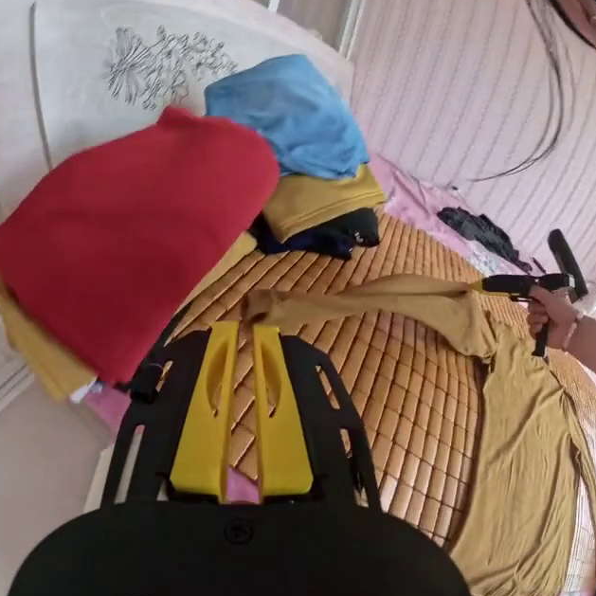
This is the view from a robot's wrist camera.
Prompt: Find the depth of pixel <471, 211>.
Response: 1.66 metres from the camera.

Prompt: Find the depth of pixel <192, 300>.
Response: 0.38 metres from the camera.

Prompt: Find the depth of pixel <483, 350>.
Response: 0.50 metres from the camera.

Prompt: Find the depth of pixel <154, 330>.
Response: 0.26 metres from the camera.

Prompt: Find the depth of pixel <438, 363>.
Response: 0.46 metres from the camera.

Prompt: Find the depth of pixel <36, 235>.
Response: 0.21 metres from the camera.

